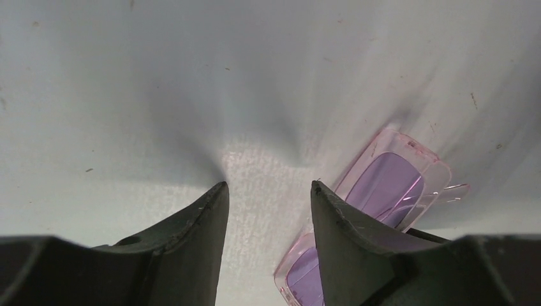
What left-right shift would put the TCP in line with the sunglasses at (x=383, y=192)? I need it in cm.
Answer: 7.8 centimeters to the right
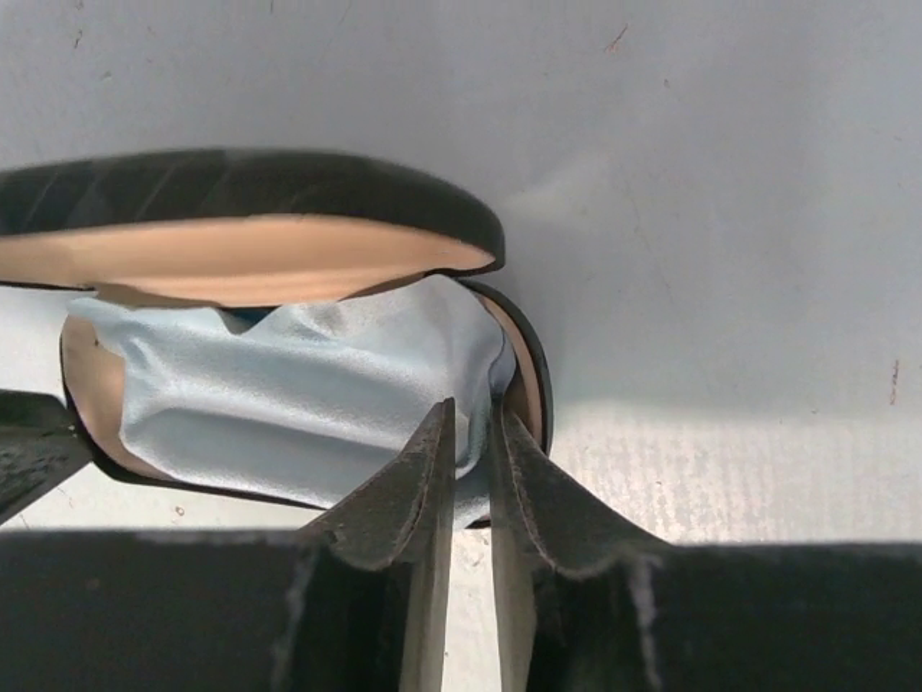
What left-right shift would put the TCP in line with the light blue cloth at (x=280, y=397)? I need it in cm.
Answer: 5.4 centimeters to the left
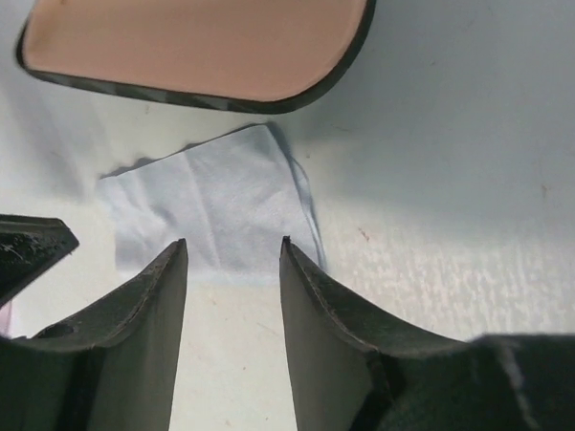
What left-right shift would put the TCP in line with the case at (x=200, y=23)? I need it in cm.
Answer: 1.2 centimeters to the left
